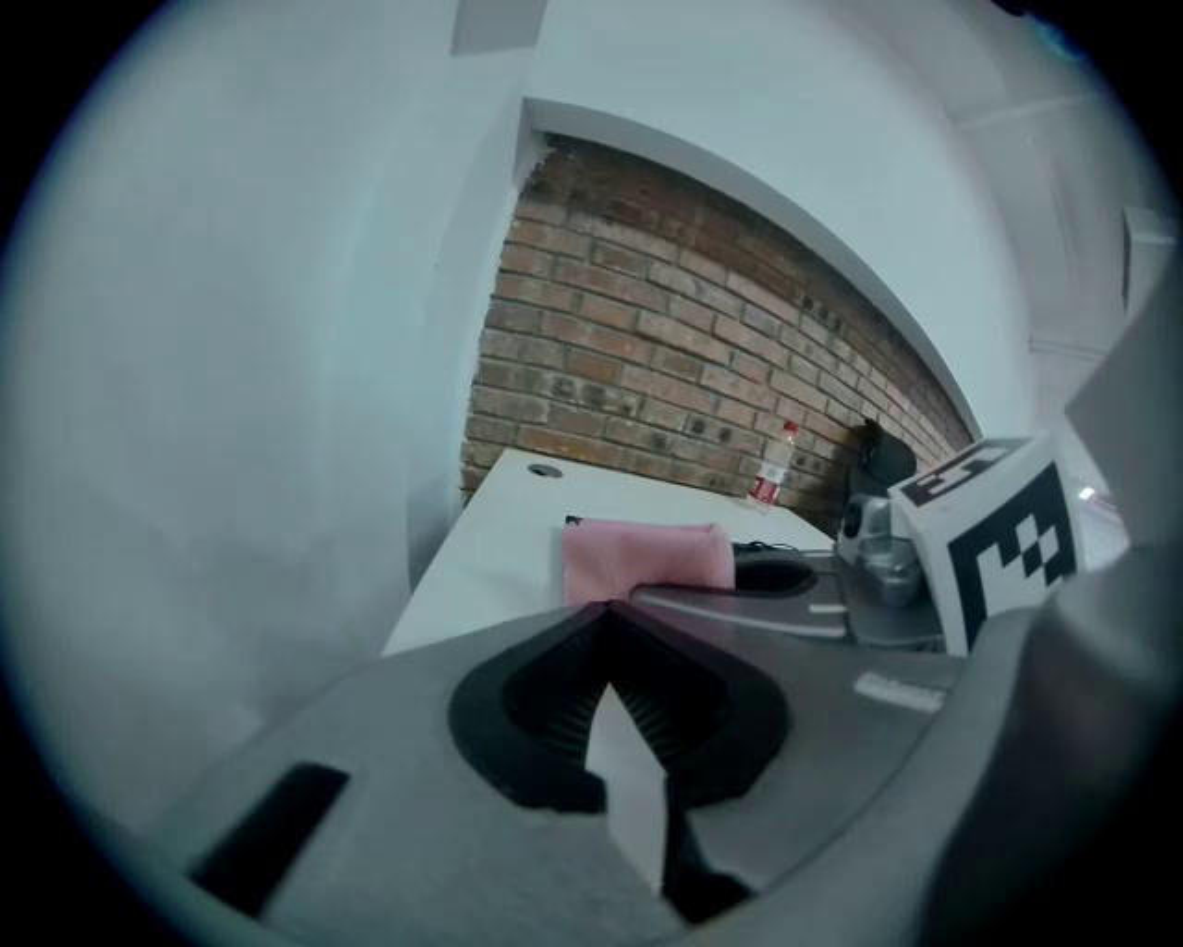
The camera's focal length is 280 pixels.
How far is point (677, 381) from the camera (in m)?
0.592
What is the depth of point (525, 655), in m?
0.064
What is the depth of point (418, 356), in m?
0.342
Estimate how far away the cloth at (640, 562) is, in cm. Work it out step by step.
Real span ~ 9.1 cm
Opposite edges: (562, 562), (732, 562)
Span in pixels = 732 - 562 = 170 px
Distance from the camera = focal length * real span / span in pixels = 280 * 9.1 / 170 = 15.0 cm
